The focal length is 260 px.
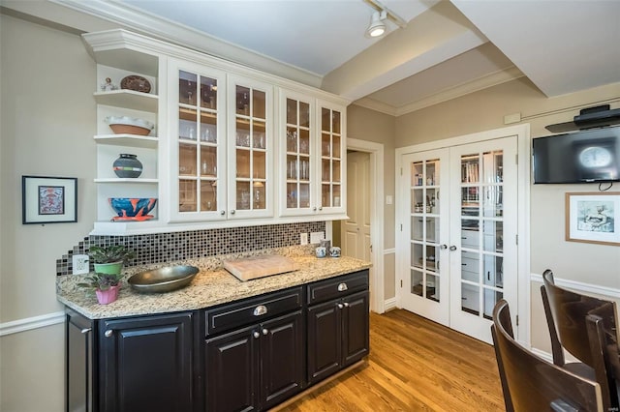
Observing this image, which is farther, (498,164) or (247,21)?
(498,164)

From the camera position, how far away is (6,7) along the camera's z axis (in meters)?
1.41

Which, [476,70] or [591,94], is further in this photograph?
[476,70]

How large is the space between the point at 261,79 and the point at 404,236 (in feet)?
8.44

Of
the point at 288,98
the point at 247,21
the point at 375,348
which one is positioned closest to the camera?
the point at 247,21

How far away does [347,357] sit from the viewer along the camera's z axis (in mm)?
2170

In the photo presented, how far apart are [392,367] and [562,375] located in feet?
6.30

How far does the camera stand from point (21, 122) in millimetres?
1503

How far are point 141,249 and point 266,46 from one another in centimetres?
187

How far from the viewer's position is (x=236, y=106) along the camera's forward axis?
198 cm

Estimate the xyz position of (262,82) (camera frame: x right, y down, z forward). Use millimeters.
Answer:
(-383, -985, 2068)

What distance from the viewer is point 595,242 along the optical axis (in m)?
2.05

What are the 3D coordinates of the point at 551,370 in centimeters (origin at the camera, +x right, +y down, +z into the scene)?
(65, 44, 69)

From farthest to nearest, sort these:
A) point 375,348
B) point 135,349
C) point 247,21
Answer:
point 375,348, point 247,21, point 135,349

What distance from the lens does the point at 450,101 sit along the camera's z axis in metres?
2.98

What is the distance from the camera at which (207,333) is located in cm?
151

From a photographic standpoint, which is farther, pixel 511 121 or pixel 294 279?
pixel 511 121

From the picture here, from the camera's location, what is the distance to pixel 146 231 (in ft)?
5.35

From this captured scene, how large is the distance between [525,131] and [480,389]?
2.27 m

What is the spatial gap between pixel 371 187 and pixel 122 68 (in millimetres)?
2746

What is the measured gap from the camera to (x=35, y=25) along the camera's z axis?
1543 mm

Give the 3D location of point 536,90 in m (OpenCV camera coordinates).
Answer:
(2.03, -1.04, 2.33)

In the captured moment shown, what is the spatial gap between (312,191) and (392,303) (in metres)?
2.15
